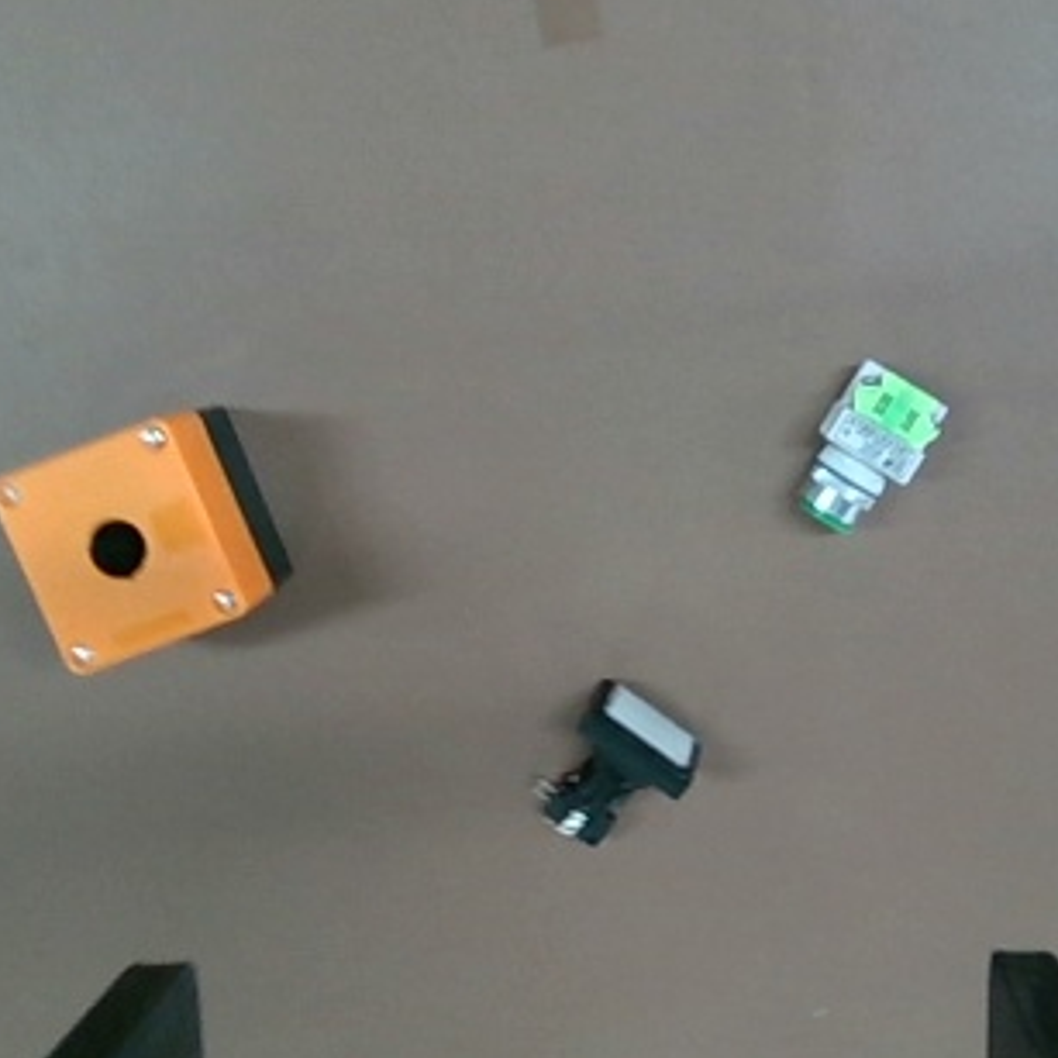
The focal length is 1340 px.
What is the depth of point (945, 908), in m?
0.571
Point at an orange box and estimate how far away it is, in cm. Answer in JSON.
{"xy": [143, 535], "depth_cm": 48.6}
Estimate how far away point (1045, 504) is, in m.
0.545
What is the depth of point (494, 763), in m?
0.559
